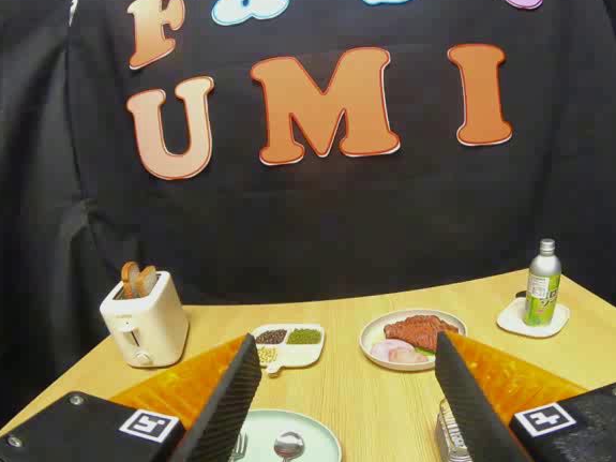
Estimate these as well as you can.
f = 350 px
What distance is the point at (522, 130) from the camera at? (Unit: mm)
770

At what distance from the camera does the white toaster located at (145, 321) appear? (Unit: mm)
581

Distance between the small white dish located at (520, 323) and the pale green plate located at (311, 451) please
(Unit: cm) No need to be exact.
46

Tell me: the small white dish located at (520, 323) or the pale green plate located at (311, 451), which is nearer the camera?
pale green plate

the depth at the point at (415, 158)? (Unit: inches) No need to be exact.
33

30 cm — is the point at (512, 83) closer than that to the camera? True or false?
false

